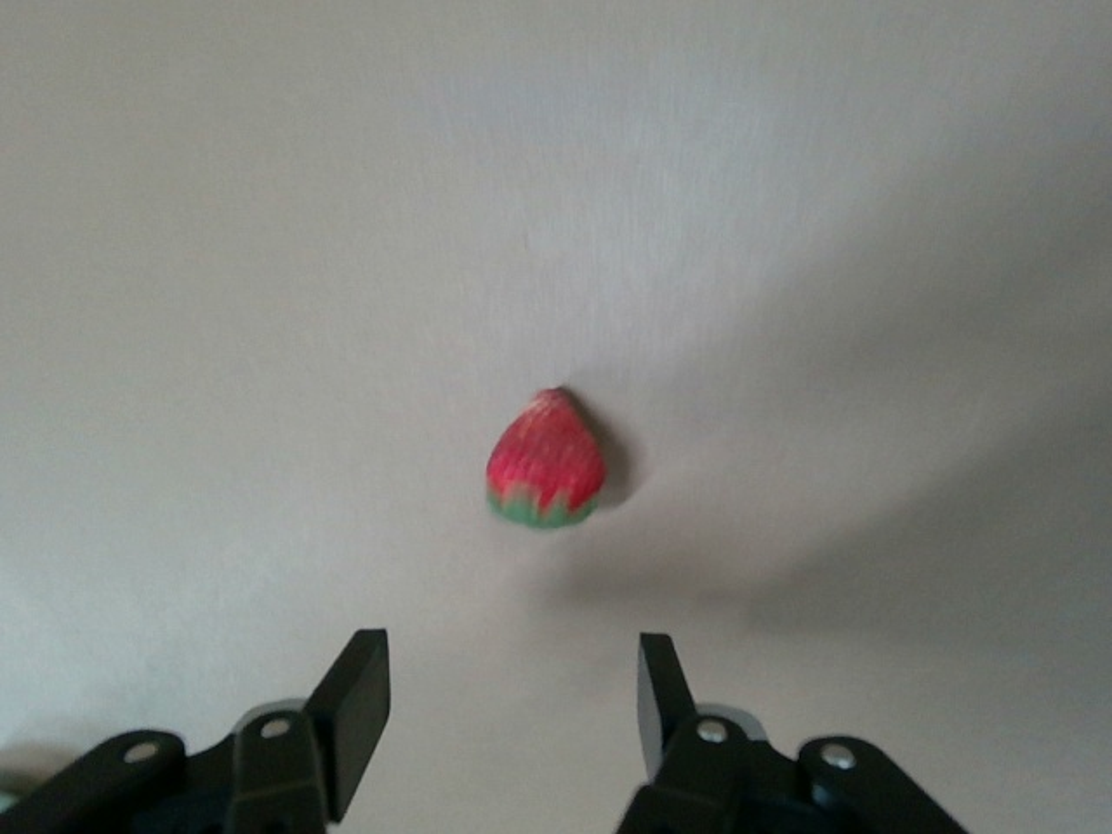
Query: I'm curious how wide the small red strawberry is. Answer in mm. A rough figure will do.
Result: 30 mm
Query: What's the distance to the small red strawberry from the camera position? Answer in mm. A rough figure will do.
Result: 176 mm
